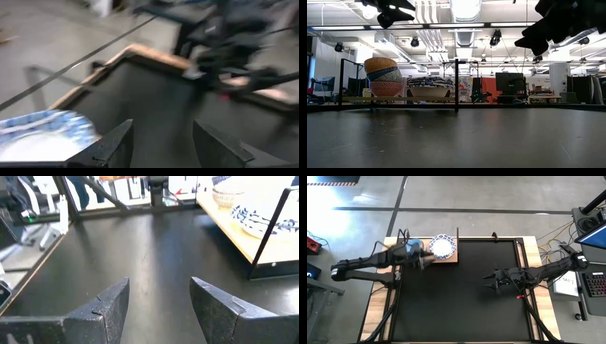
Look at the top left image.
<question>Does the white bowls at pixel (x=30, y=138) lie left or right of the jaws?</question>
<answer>Left</answer>
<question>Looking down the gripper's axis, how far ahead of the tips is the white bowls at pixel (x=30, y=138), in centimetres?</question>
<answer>~17.1 cm</answer>
